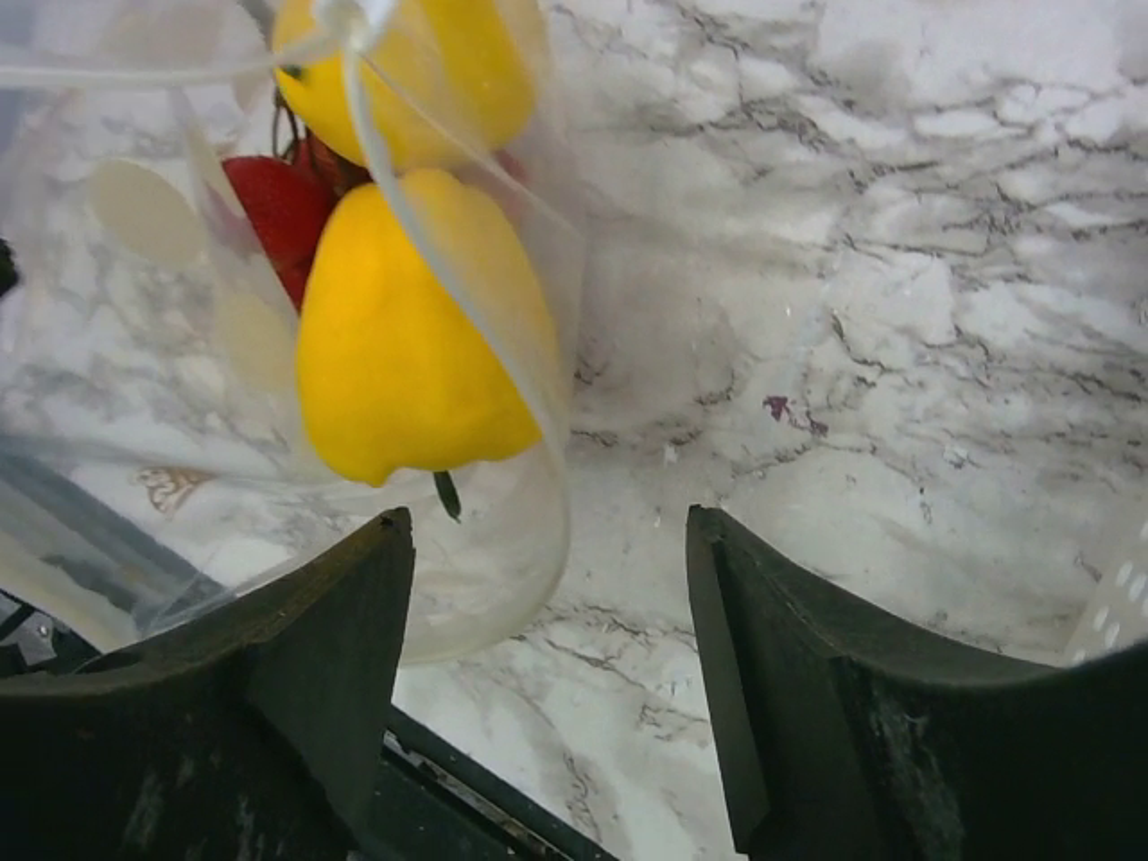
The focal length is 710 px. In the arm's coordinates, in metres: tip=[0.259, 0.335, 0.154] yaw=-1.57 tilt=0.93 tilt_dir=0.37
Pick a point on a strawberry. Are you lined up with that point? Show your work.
Strawberry: pixel (289, 205)
Where the gripper would land, going straight down: (720, 476)
Gap right in the picture ≈ -0.129 m
Gap up in the picture ≈ 0.099 m
Picture right, in the arm's axes = (cos(yaw), sin(yaw)) = (cos(-1.57), sin(-1.57)) = (0.001, -1.000)
Picture up, in the arm's axes = (-sin(yaw), cos(yaw)) = (1.000, 0.001)
Move = gap right × picture right + gap up × picture up = -0.129 × (0.001, -1.000) + 0.099 × (1.000, 0.001) = (0.099, 0.129) m
Goal = tip + move = (0.259, 0.335) + (0.099, 0.129) = (0.358, 0.464) m
Distance to move = √(0.099² + 0.129²) = 0.163 m
Lined up (within 0.02 m)? 0.163 ≥ 0.02, so no
